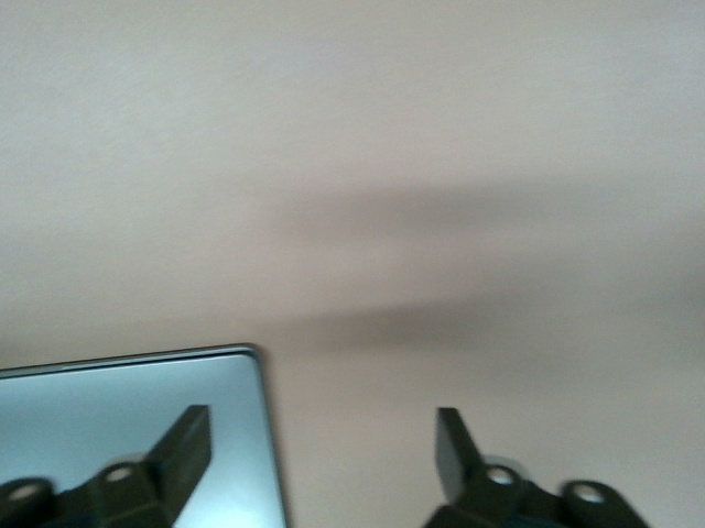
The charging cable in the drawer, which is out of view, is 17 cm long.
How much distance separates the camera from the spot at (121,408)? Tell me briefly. It's 0.29m away.
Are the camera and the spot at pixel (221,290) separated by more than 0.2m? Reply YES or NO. YES
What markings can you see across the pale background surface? It has soft, blurry darker bands that look like shadows.
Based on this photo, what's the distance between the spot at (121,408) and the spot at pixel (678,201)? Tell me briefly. Estimated: 0.40m.
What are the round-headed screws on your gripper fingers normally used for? Fastening parts together
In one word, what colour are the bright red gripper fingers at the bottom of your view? Black
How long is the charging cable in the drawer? The charging cable in the drawer is 17 cm long.
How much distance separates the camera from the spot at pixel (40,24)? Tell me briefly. Close to 0.23m.
